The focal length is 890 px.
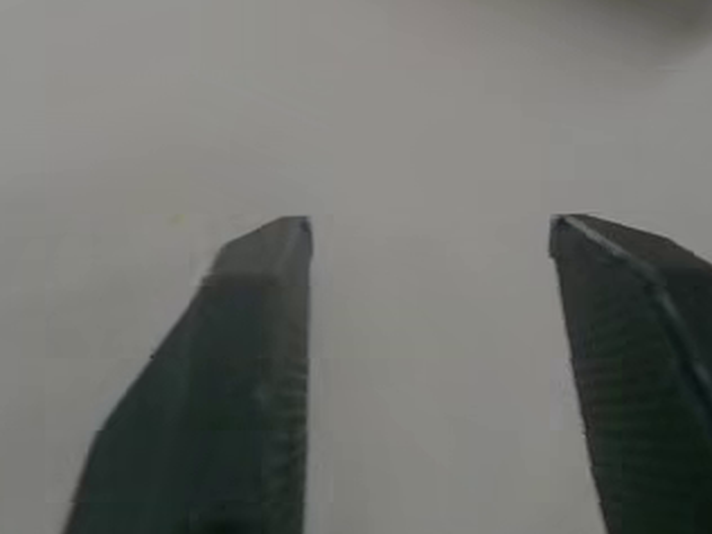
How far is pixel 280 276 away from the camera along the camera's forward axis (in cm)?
7.8

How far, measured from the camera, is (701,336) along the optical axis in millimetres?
69

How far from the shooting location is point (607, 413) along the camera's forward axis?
3.34 inches

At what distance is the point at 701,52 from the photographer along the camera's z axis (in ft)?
0.57

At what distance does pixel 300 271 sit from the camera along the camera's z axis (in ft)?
0.29

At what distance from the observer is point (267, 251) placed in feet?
0.28

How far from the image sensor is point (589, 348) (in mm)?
90
